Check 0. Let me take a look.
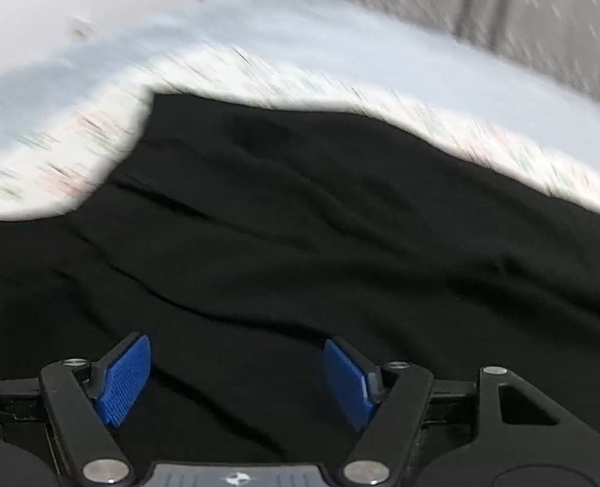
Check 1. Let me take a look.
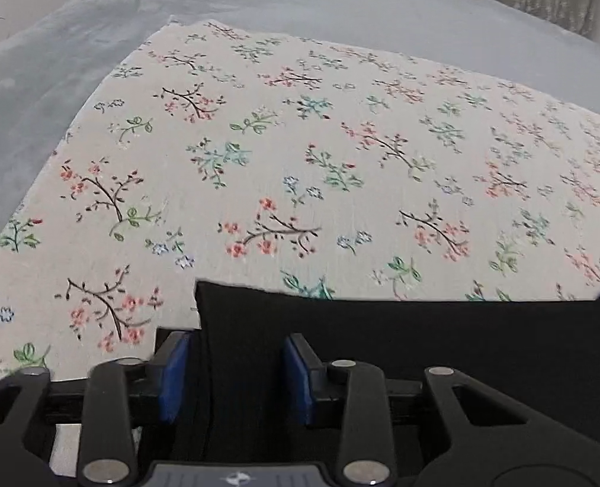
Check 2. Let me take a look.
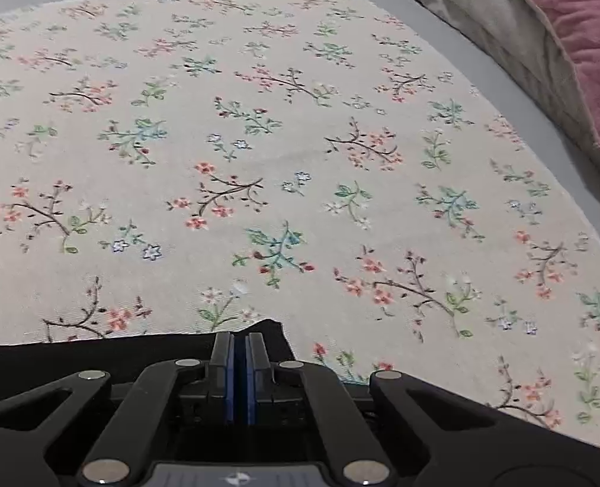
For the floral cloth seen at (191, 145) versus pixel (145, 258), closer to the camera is pixel (145, 258).
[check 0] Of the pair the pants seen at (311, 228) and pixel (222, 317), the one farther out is the pants seen at (311, 228).
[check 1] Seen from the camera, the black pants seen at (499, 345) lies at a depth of 199 mm.
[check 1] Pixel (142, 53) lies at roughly 375 mm from the camera.
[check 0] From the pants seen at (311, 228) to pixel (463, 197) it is 168 mm.
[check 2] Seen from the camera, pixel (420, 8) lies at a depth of 541 mm.
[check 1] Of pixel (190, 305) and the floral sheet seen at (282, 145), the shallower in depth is pixel (190, 305).
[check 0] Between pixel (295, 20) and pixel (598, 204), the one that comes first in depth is pixel (598, 204).
